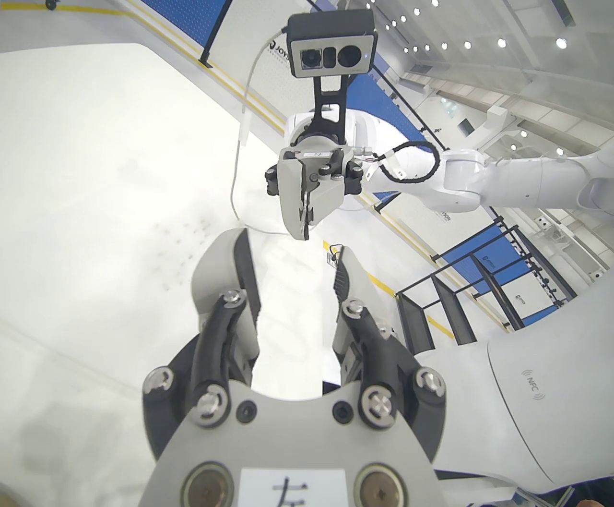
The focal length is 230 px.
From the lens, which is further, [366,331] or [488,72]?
[488,72]

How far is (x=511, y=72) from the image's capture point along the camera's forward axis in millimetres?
4214

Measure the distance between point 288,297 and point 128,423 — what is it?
0.237 m

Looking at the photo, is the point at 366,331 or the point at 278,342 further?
the point at 278,342

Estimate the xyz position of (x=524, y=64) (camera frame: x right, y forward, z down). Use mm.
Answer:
(4325, 3870, -3636)

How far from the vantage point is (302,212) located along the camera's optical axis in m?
0.158

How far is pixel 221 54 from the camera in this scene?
241.9 cm

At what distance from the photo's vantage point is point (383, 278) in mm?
2334

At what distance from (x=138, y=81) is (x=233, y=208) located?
1.015 feet

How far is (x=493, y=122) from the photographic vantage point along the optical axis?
14.822 feet

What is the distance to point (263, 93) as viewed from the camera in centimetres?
263.4

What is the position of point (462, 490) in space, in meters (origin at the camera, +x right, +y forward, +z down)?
(0.246, 0.308, 0.358)

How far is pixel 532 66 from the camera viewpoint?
373.2 centimetres

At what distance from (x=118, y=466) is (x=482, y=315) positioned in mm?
5063

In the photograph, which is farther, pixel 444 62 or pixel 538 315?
pixel 444 62

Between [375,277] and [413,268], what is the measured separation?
1265mm

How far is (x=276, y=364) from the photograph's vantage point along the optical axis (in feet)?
0.934

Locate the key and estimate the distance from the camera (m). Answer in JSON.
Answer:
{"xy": [306, 199], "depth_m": 0.159}
